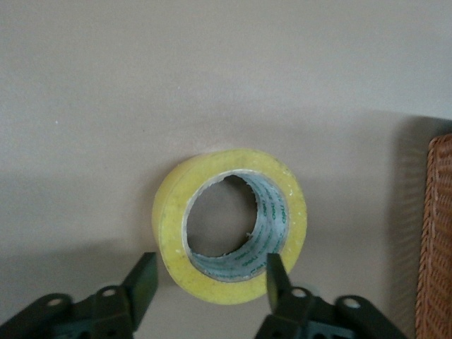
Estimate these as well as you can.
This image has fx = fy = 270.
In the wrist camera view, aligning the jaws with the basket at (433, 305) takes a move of 0.218 m right and 0.082 m down.
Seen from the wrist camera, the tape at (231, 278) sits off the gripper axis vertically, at 0.012 m down.
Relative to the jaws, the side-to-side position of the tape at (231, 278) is 0.012 m right.
